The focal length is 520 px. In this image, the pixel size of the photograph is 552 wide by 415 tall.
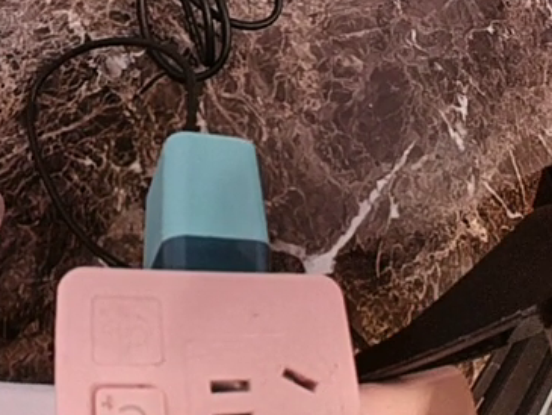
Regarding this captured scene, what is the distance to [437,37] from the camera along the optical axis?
0.332 metres

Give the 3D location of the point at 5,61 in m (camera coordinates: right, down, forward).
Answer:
(-0.120, -0.066, 0.203)

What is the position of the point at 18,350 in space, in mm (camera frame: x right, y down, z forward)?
(-96, 55, 175)

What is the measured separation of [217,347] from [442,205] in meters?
0.222

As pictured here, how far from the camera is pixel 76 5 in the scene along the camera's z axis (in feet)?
0.743

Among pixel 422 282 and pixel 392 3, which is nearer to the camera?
pixel 422 282

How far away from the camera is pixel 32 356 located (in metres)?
0.176

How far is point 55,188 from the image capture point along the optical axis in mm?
197

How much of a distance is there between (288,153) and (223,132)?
0.111 feet

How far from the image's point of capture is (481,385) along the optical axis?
262mm

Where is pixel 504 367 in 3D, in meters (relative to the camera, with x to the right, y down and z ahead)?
(0.134, 0.091, 0.273)

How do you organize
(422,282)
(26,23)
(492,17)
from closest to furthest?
(26,23) → (422,282) → (492,17)

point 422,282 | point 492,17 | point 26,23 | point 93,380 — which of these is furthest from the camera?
point 492,17

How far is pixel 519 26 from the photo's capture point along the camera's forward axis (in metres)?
0.391

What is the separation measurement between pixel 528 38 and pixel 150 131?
13.26 inches

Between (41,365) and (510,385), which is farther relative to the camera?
(510,385)

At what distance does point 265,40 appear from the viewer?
0.267 m

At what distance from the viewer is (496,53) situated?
14.15 inches

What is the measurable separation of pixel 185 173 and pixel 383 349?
0.210 ft

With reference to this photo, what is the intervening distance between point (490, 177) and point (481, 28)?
0.128m

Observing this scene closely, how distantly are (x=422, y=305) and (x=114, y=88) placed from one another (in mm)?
186

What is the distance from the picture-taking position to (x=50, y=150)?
0.202m

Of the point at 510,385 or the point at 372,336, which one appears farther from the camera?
the point at 510,385
